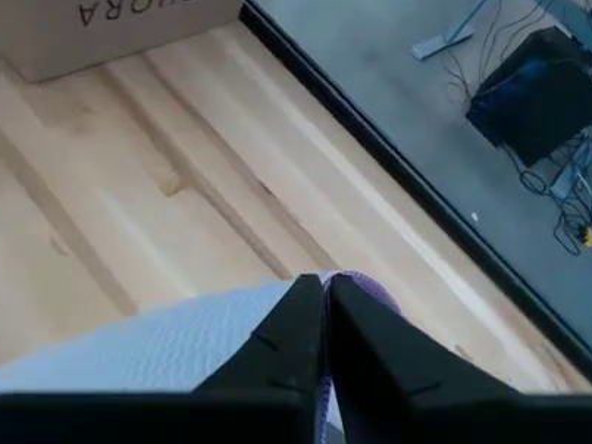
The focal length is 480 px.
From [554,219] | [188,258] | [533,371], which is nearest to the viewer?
[188,258]

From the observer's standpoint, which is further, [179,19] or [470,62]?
[470,62]

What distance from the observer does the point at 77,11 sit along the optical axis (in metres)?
0.358

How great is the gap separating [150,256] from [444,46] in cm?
274.9

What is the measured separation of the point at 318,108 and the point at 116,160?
0.237 m

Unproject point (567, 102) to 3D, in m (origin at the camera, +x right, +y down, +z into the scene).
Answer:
(1.240, -0.547, 2.195)

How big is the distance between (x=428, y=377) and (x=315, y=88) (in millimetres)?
501

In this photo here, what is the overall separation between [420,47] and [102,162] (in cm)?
256.2

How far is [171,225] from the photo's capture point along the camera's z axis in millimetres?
374

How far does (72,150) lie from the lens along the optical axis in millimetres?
372

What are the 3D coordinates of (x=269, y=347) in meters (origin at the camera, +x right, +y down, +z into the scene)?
(-0.004, 0.018, 0.069)

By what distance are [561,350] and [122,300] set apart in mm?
428

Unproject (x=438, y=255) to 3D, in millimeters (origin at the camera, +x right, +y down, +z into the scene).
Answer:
(144, 33, 488)

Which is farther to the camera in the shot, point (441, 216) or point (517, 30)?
point (517, 30)

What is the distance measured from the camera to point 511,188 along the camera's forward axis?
2295 mm

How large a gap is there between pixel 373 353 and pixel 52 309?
29.4 centimetres

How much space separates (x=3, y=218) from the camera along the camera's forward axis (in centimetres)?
32.2

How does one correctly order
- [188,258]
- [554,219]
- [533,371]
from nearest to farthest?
[188,258]
[533,371]
[554,219]

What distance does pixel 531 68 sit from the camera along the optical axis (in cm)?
221.2

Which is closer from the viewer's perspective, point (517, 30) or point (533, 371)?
point (533, 371)

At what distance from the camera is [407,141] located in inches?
84.68

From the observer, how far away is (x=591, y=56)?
2232 millimetres

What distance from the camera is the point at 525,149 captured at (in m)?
2.417
